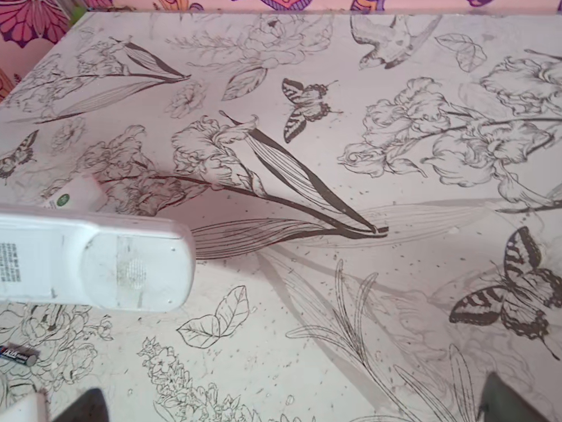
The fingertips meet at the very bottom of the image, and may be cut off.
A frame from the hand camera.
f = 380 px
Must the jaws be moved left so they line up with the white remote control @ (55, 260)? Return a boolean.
true
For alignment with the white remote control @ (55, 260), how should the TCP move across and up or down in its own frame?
13 cm to the left / 4 cm down
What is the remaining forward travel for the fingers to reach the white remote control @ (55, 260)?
11 cm
